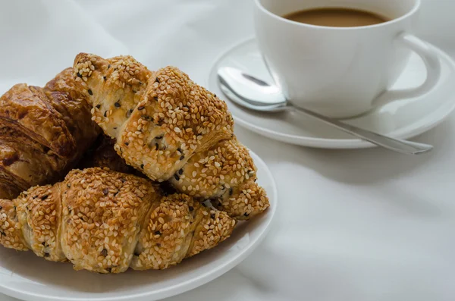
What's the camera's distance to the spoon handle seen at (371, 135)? About 20.1 inches
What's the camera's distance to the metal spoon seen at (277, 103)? About 22.0 inches
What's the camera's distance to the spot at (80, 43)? About 25.9 inches
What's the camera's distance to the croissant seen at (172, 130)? About 16.8 inches
